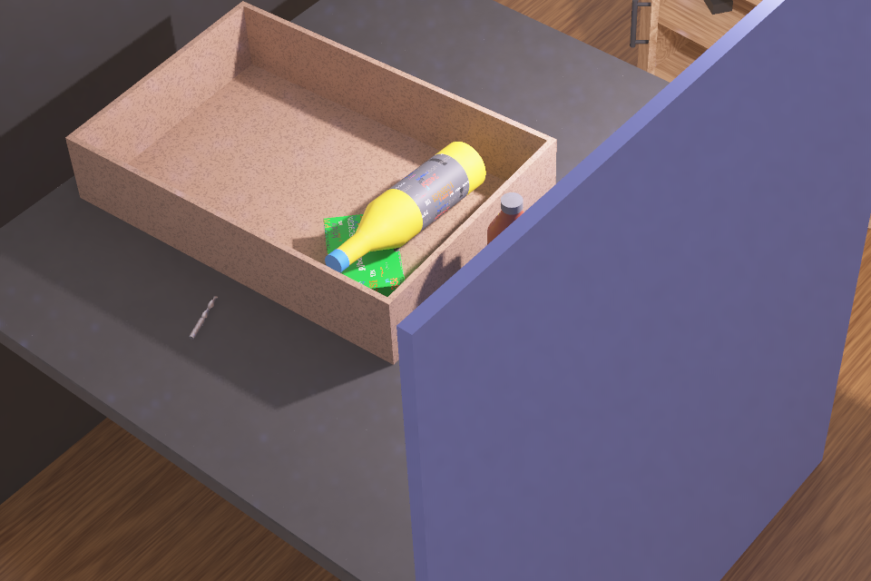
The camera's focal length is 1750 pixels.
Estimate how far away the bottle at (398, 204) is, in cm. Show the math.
Actual size ≈ 7.4 cm
Opposite edges: (387, 189), (419, 231)
Size in pixels = √((419 − 387)² + (231 − 189)²) = 53 px
Depth = focal length × actual size ÷ size in pixels = 1750 × 7.4 ÷ 53 = 244.3 cm
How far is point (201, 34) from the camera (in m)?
2.73
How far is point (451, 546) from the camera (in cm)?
200.3
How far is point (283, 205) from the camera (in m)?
2.62
